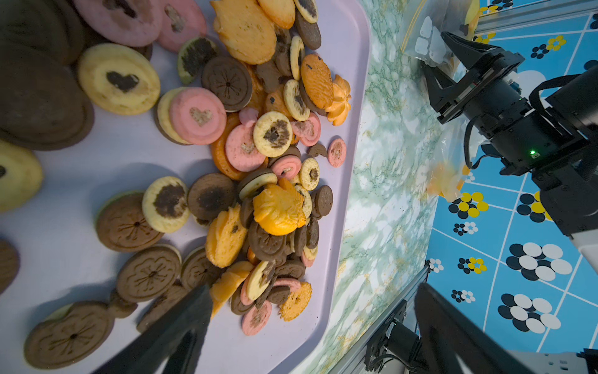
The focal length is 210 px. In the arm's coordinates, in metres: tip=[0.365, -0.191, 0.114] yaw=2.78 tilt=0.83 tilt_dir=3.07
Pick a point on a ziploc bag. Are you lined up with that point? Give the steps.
Ziploc bag: pixel (427, 39)
Where the gripper would land, going straight down: (232, 236)
Error right in the picture ≈ 0.335 m
Error up in the picture ≈ 0.183 m
Picture right, in the arm's axes = (cos(yaw), sin(yaw)) = (cos(2.78), sin(2.78)) = (-0.935, 0.354)
Picture up, in the arm's axes = (-sin(yaw), cos(yaw)) = (-0.354, -0.935)
Move = error right · picture right + error up · picture up = 0.335 · (-0.935, 0.354) + 0.183 · (-0.354, -0.935) = (-0.378, -0.053) m
Goal = tip + move = (0.365, -0.191) + (-0.378, -0.053) = (-0.013, -0.244) m
Length of the move = √((-0.378)² + (-0.053)²) = 0.382 m
Lined up (within 0.02 m)? 0.382 ≥ 0.02, so no
